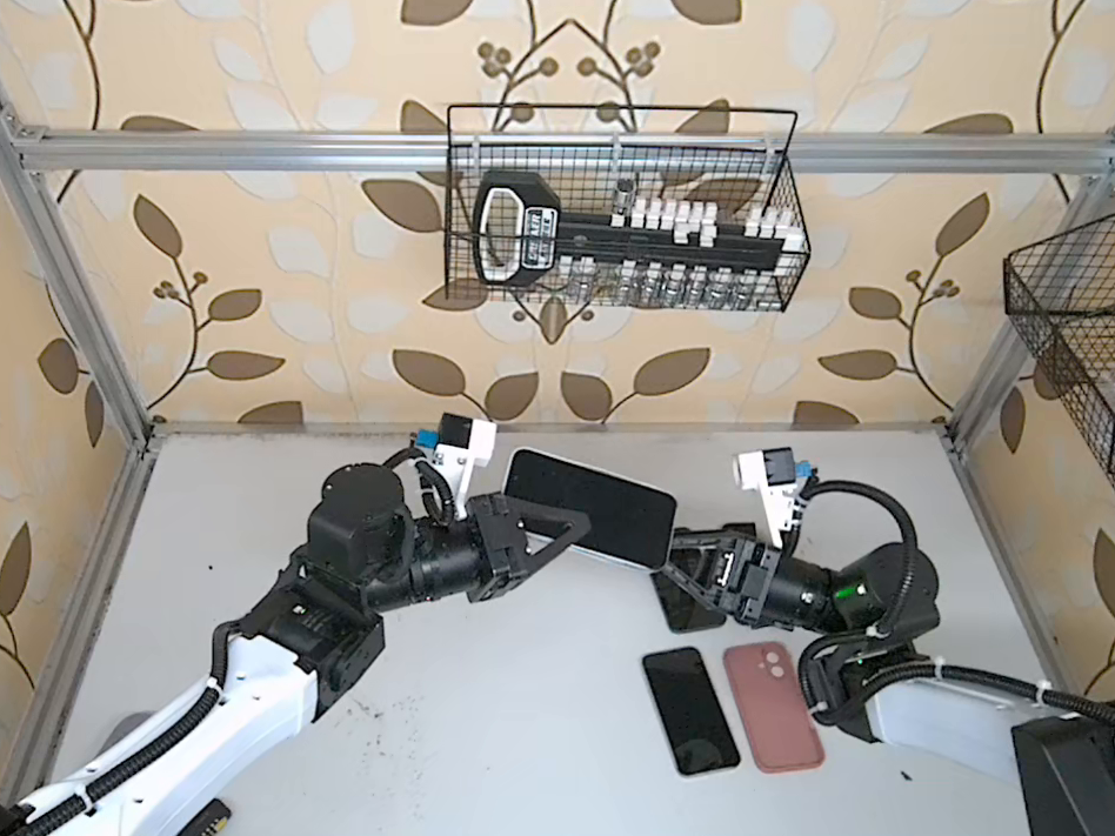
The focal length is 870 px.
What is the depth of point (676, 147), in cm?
91.1
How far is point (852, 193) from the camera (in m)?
0.986
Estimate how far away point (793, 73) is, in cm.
87.6
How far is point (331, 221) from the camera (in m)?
1.015
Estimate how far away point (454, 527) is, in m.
0.667
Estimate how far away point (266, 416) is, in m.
1.248
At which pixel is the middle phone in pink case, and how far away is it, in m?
(698, 735), 0.933 m
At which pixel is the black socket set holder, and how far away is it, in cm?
(520, 236), 85.1 cm
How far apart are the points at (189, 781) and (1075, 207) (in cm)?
109.2
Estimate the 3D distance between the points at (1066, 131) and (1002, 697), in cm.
69.4
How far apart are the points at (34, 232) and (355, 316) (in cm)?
37.7
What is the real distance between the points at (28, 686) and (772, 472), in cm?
86.4
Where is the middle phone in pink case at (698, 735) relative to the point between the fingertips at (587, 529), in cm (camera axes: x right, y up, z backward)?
14.3, -22.5, -22.6
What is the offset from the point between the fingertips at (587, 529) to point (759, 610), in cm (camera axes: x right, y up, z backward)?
13.6, -6.5, 1.3
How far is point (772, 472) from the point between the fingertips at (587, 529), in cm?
16.6
